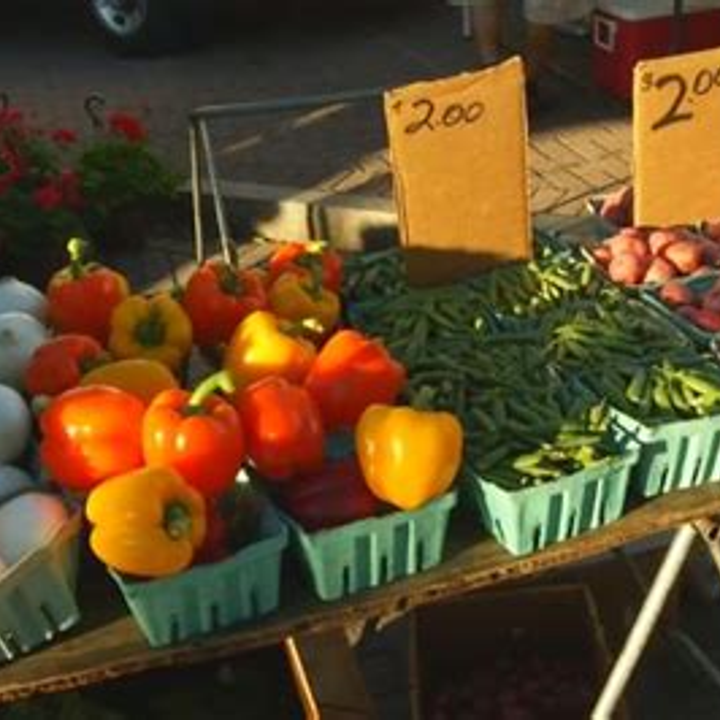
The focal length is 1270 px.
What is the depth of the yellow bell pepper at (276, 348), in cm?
216.8
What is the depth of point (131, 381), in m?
2.100
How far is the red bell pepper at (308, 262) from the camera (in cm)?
253.5
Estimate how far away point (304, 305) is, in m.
2.404
